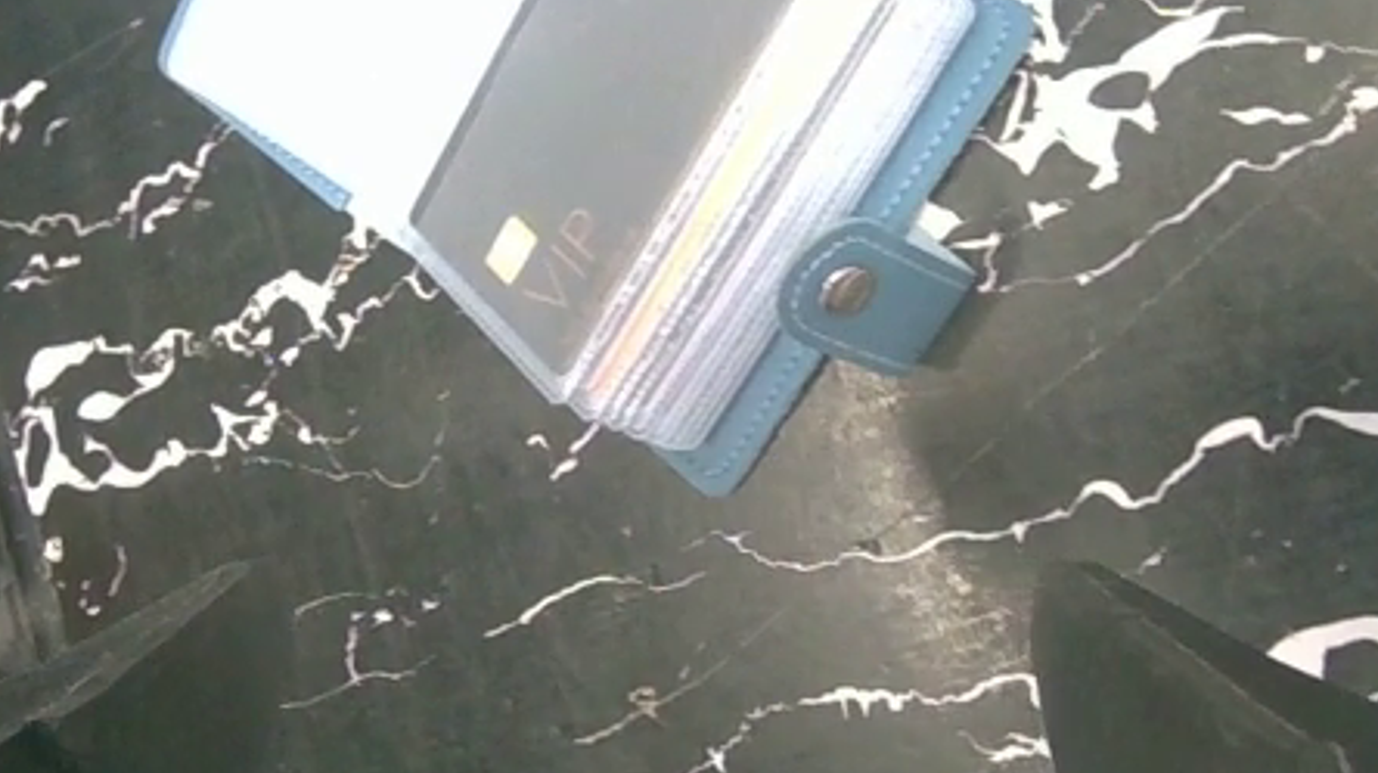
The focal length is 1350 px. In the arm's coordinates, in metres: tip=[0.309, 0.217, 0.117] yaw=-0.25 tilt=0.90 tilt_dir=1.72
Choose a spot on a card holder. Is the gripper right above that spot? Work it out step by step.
Card holder: at (870, 287)
Where the gripper would land: (905, 487)
Offset right in the picture ≈ 0.004 m
Offset up in the picture ≈ 0.035 m
Picture right, in the arm's axes = (cos(yaw), sin(yaw)) = (cos(-0.25), sin(-0.25)) = (0.969, -0.247)
Picture up, in the arm's axes = (-sin(yaw), cos(yaw)) = (0.247, 0.969)
Move = offset right * picture right + offset up * picture up = 0.004 * (0.969, -0.247) + 0.035 * (0.247, 0.969) = (0.013, 0.033) m
New position = tip + move = (0.309, 0.217) + (0.013, 0.033) = (0.322, 0.250) m
Distance to move = sqrt(0.013^2 + 0.033^2) = 0.035 m
Lined up (within 0.02 m)? 0.035 >= 0.02, so no
